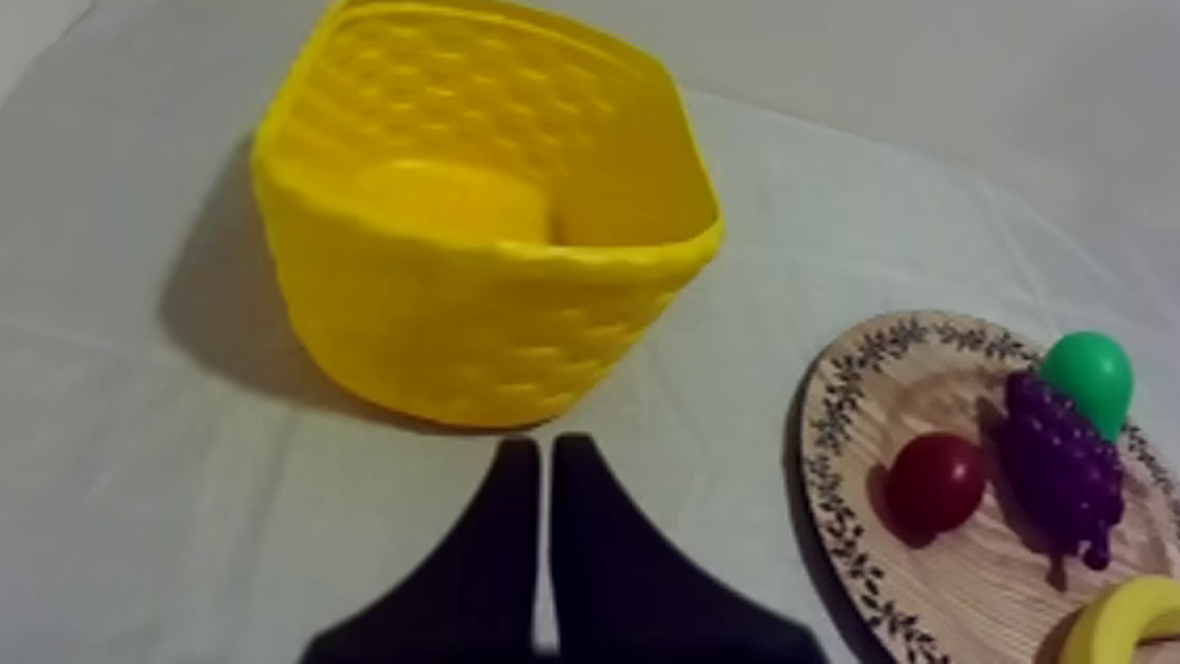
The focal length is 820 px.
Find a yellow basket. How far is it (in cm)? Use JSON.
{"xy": [490, 204], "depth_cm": 48.9}
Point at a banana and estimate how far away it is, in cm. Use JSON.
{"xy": [1147, 608], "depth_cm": 29.8}
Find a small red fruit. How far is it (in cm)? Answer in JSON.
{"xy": [935, 484], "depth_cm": 33.9}
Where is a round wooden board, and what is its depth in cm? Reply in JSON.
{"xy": [964, 599], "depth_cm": 33.3}
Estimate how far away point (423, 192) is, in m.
0.482
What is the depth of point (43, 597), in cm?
24.4
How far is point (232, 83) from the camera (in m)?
0.535
